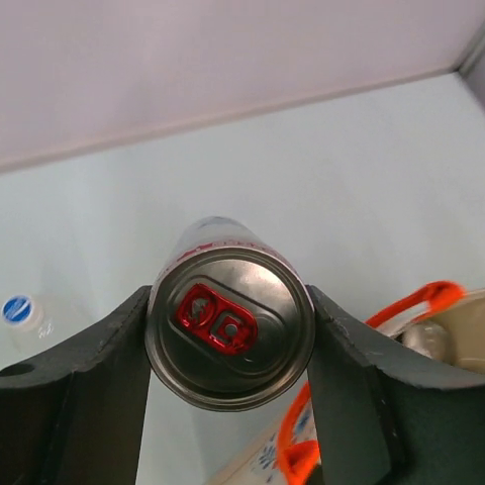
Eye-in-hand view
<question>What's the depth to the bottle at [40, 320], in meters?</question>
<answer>About 0.37 meters.</answer>
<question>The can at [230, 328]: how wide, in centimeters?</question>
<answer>5 centimeters or so.</answer>
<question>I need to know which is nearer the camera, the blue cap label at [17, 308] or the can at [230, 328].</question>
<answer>Should be the can.</answer>
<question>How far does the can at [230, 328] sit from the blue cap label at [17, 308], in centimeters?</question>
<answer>About 31 centimeters apart.</answer>
